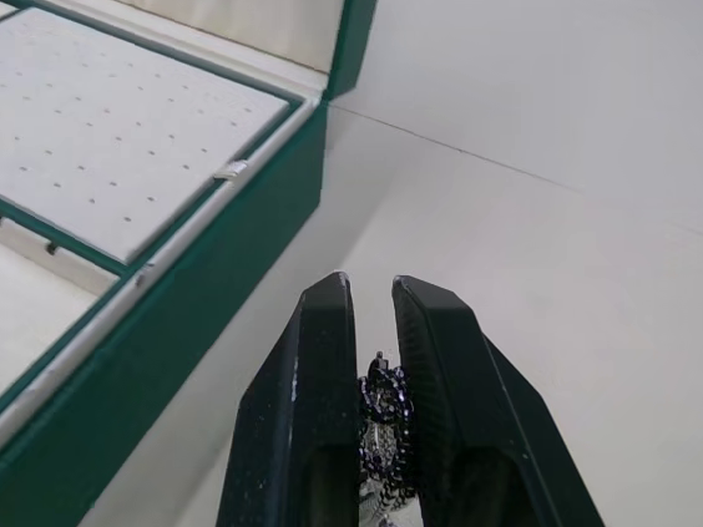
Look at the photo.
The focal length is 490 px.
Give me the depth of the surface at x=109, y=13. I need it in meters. 0.21 meters
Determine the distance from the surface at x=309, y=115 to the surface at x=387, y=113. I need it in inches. 4 inches
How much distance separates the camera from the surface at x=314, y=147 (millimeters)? 194 millimeters
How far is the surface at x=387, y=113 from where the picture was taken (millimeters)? 274 millimeters
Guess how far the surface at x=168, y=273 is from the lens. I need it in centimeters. 14 centimeters
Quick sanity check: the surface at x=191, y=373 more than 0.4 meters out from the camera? no
